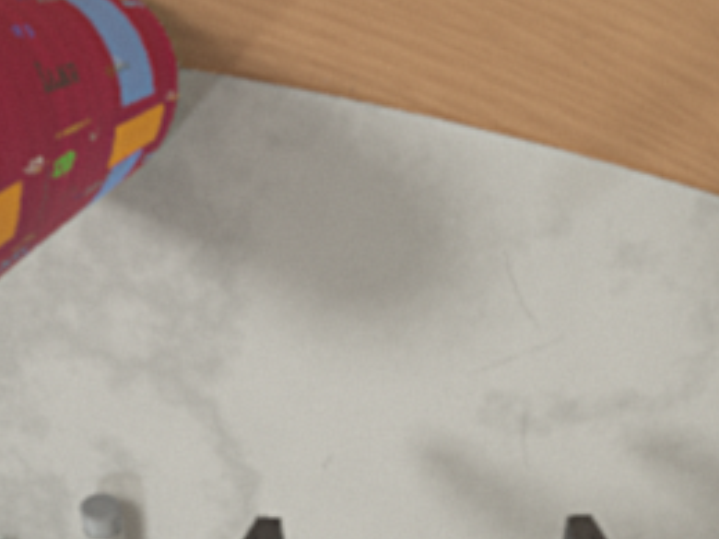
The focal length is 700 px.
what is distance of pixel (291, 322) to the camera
19.2 centimetres
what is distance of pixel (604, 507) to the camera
21.3 centimetres
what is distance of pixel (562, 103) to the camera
16.7 centimetres
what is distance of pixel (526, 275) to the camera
18.4 centimetres
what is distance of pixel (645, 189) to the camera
17.2 centimetres
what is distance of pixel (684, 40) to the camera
15.8 centimetres
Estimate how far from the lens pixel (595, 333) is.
18.9 centimetres
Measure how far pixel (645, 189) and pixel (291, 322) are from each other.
10.3 centimetres
